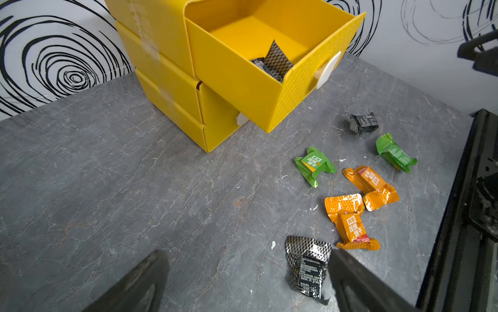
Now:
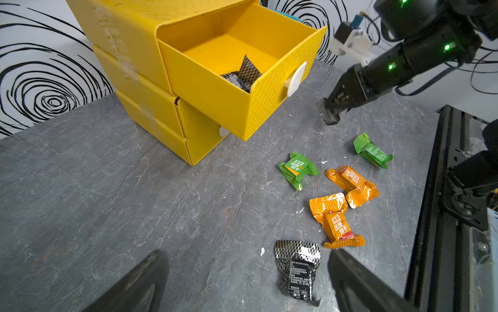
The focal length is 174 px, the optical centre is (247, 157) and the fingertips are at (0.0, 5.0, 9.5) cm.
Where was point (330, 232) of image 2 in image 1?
[344, 233]
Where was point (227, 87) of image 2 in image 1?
[256, 73]
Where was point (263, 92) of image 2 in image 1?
[294, 82]
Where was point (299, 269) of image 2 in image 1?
[309, 267]
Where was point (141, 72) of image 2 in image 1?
[164, 52]
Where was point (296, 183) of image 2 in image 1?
[311, 180]
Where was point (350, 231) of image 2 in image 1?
[365, 234]
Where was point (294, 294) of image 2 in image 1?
[303, 291]
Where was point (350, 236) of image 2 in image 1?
[365, 239]
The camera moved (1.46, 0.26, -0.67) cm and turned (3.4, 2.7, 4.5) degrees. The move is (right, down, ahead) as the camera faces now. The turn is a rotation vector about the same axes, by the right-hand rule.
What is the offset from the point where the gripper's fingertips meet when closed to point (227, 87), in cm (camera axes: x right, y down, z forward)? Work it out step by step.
Match in image 1: (256, 73)
Lens distortion: small
With the camera's turn undone = (256, 73) rotated by (-3.4, -2.7, -4.5) degrees = (242, 85)
Parallax in x = 242 - 227 = 15 px
Pixels from centre = 242 - 247 = -5 px
Depth = (focal length · move right - pixels from centre · move ahead) / parallax = (174 · 1.46 - (-5) · (-0.67)) / 15 = (254.04 - 3.35) / 15 = 250.69 / 15 = 16.7 cm
Right of the camera ≈ -1.9 cm
Down from the camera ≈ -6.3 cm
Offset = (right, down, depth) - fingertips = (-1.9, -6.3, 16.7) - (0.0, 5.0, 9.5) = (-1.9, -11.3, 7.2) cm
Is that point where the fingertips would close? no
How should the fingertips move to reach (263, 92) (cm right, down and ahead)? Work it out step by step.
Match in image 1: (294, 82)
Lens distortion: small
With the camera's turn undone = (294, 82) rotated by (-3.4, -2.7, -4.5) degrees = (279, 92)
Parallax in x = 279 - 263 = 16 px
Pixels from centre = 279 - 247 = 32 px
Depth = (focal length · move right - pixels from centre · move ahead) / parallax = (174 · 1.46 - 32 · (-0.67)) / 16 = (254.04 - (-21.44)) / 16 = 275.48 / 16 = 17.2 cm
Right of the camera ≈ 1.6 cm
Down from the camera ≈ -6.0 cm
Offset = (right, down, depth) - fingertips = (1.6, -6.0, 17.2) - (0.0, 5.0, 9.5) = (1.6, -11.0, 7.7) cm
Is that point where the fingertips would close? no
